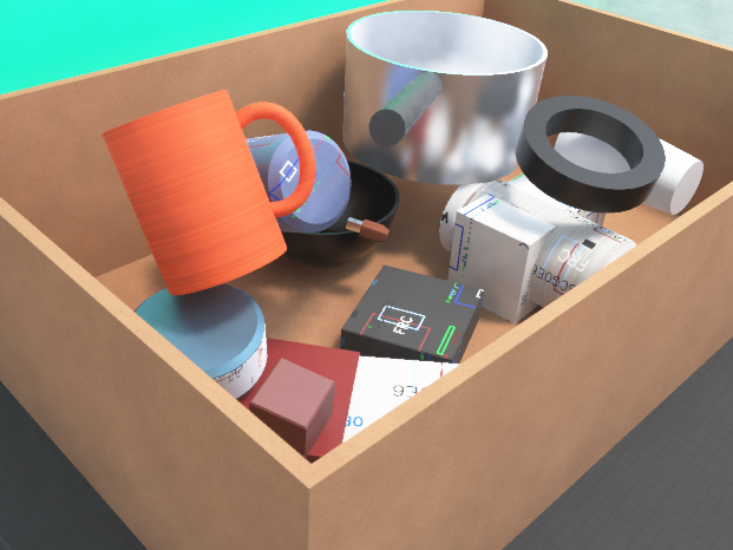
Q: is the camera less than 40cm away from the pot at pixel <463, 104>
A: no
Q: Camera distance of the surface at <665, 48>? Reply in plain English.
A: Close to 75.5cm.
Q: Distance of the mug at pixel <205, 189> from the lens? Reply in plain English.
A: Close to 46.2cm.
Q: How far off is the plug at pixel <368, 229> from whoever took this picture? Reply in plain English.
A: 63.4cm.
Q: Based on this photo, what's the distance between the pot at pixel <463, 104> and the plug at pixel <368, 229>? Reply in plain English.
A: I'd say 12.2cm.
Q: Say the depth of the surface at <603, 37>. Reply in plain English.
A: Depth: 79.4cm.
